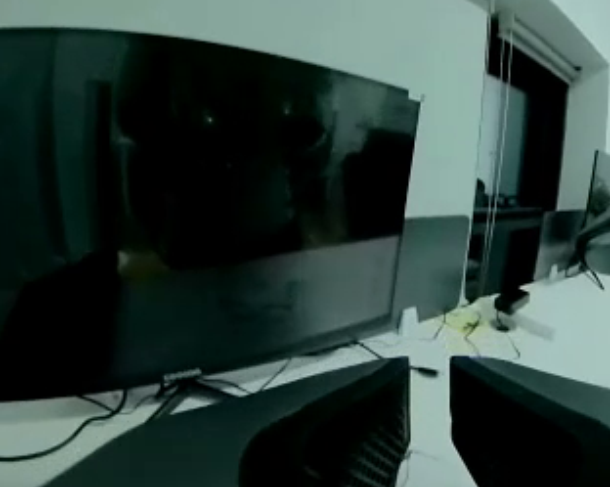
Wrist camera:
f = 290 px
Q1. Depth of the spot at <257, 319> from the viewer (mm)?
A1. 388 millimetres

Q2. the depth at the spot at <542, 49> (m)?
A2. 0.871 metres

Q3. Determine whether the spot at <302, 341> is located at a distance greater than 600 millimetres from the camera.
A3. no

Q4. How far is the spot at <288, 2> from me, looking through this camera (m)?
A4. 0.564 metres

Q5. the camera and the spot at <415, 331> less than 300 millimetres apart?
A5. no

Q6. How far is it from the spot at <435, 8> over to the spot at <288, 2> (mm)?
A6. 448 millimetres

